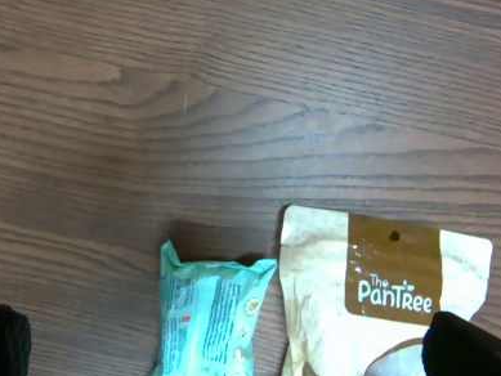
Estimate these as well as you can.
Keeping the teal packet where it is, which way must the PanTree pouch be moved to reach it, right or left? Left.
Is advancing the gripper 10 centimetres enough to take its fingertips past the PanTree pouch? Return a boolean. False
